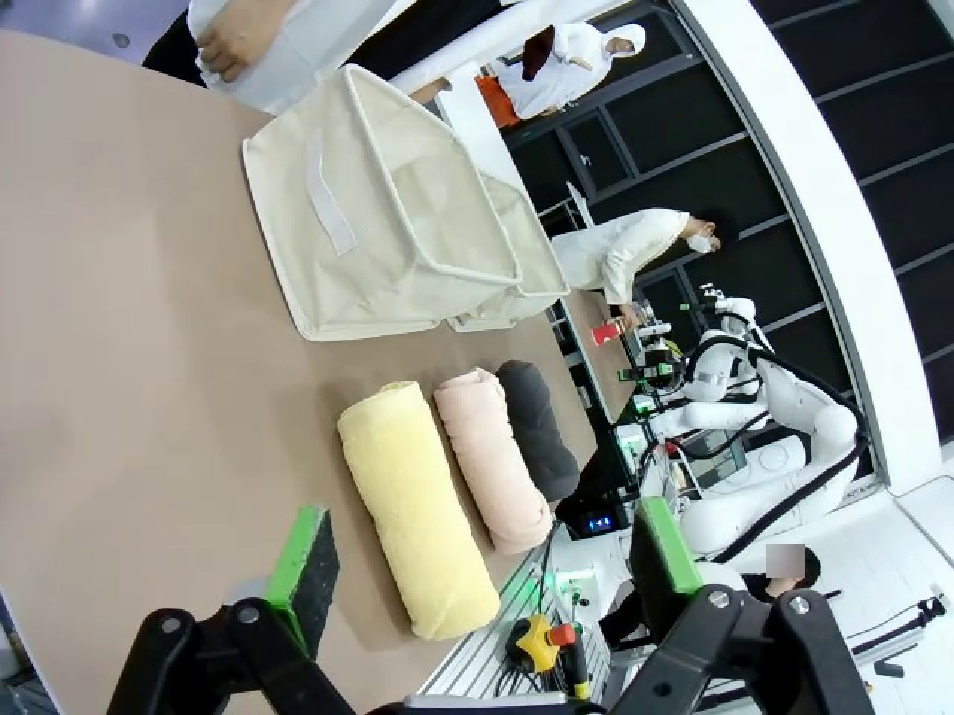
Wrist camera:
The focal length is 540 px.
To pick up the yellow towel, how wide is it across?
About 7.5 cm.
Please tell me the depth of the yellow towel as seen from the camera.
About 42.3 cm.
